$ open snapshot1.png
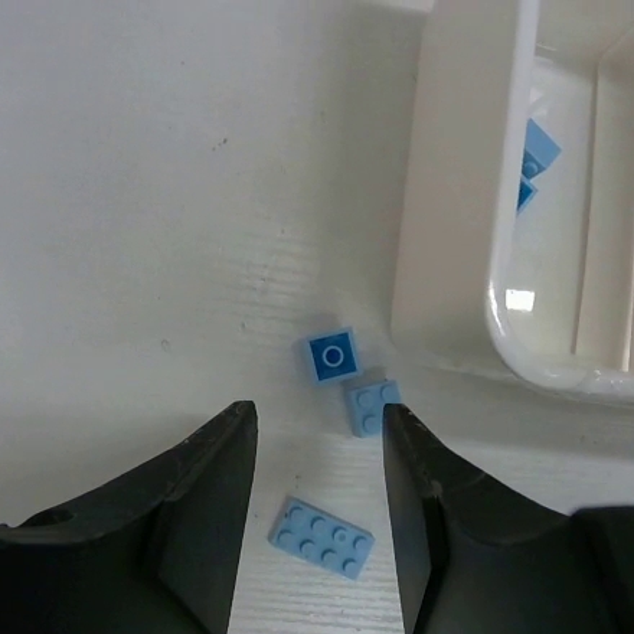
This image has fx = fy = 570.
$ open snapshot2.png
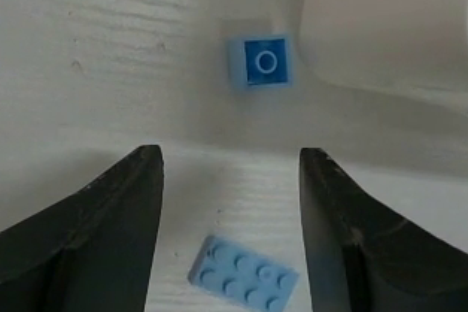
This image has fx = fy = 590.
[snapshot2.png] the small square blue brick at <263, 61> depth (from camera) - 0.172 m
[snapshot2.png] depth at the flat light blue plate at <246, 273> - 0.177 m
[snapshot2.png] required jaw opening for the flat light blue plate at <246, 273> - 0.016 m
